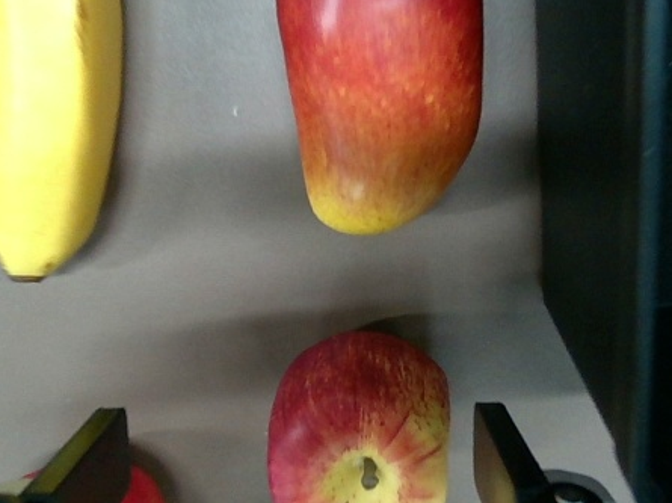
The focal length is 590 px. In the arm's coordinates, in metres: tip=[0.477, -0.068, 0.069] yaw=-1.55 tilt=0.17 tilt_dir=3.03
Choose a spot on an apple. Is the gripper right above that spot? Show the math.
Apple: pixel (361, 405)
Going straight down, the gripper lands at: (319, 302)
Gap right in the picture ≈ 0.016 m
Gap up in the picture ≈ -0.013 m
Picture right, in the arm's axes = (cos(yaw), sin(yaw)) = (cos(-1.55), sin(-1.55)) = (0.021, -1.000)
Picture up, in the arm's axes = (-sin(yaw), cos(yaw)) = (1.000, 0.021)
Move = gap right × picture right + gap up × picture up = 0.016 × (0.021, -1.000) + (-0.013) × (1.000, 0.021) = (-0.013, -0.016) m
New position = tip + move = (0.477, -0.068) + (-0.013, -0.016) = (0.464, -0.084) m
Distance to move = √((-0.013)² + (-0.016)²) = 0.021 m
Lined up (within 0.02 m)? 0.021 ≥ 0.02, so no
